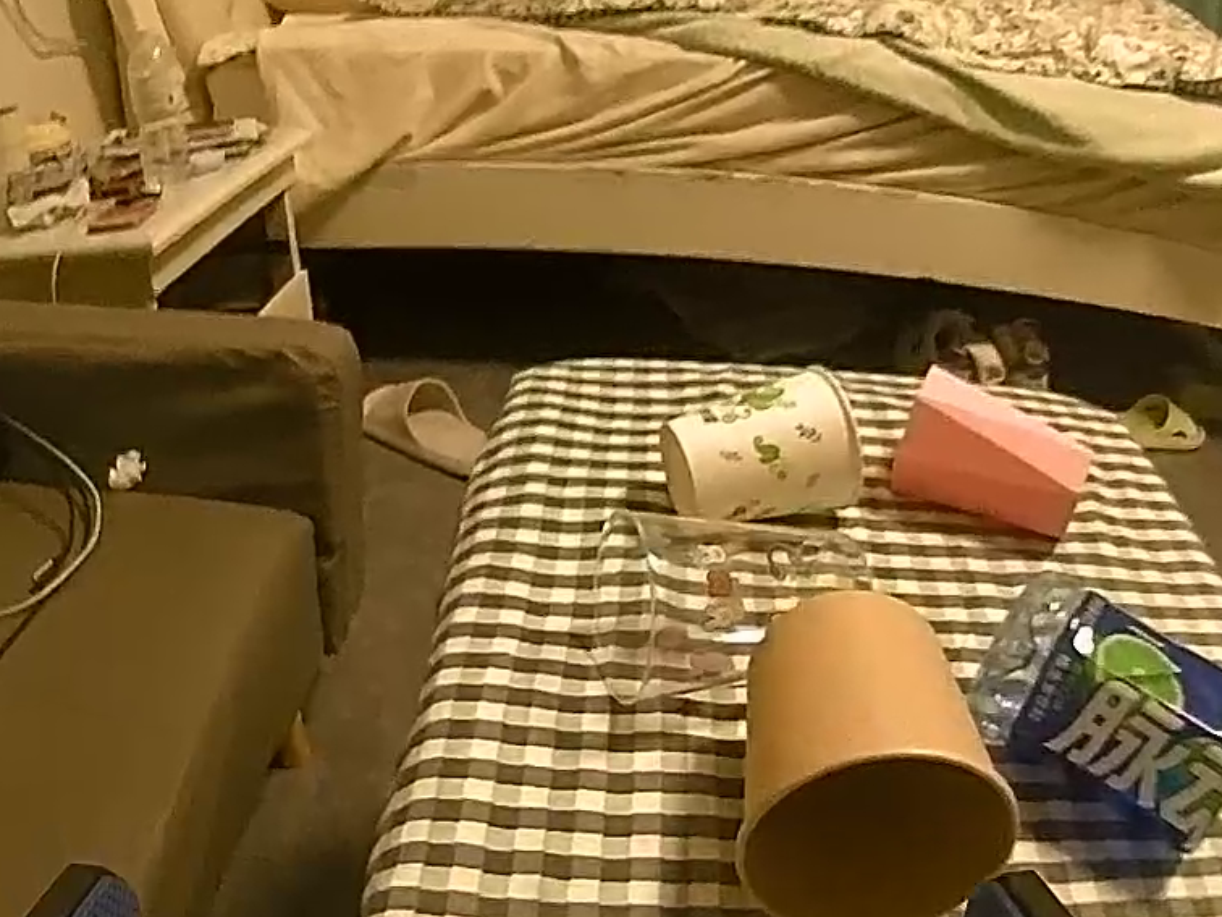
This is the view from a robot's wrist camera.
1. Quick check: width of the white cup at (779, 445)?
My estimate is 5.9 cm.
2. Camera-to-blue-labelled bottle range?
31.5 cm.
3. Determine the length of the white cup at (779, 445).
It comes to about 9.1 cm.
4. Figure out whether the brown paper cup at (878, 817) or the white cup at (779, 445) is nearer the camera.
The brown paper cup.
